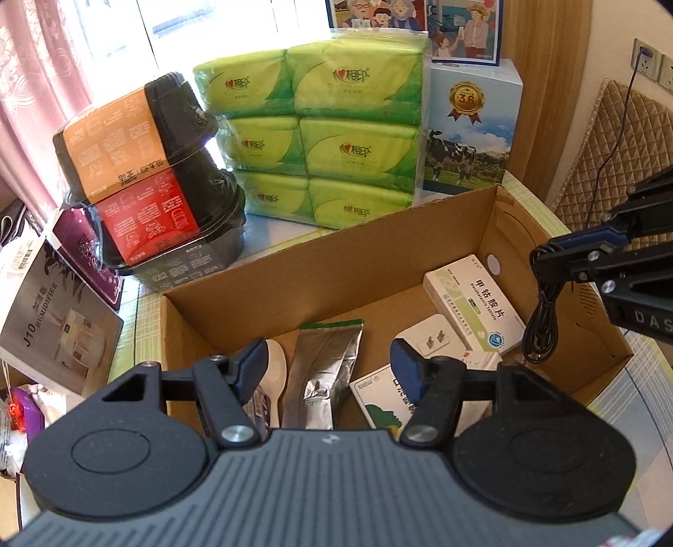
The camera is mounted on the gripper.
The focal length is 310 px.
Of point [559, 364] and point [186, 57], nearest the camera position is point [559, 364].
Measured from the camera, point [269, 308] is 29.7 centimeters away.
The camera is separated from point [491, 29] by 27.2 centimeters.
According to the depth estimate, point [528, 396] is 7.2 centimeters from the camera.
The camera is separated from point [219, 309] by 27.1 centimeters.
